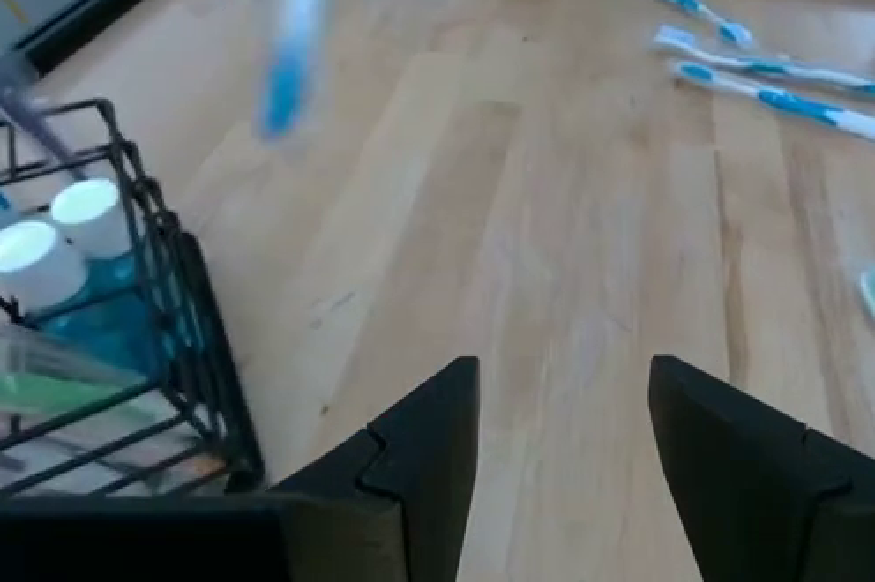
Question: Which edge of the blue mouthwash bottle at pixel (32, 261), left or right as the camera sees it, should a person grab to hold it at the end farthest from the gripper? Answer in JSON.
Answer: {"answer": "left"}

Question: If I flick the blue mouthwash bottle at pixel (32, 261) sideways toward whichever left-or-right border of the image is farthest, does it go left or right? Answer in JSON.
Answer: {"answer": "right"}

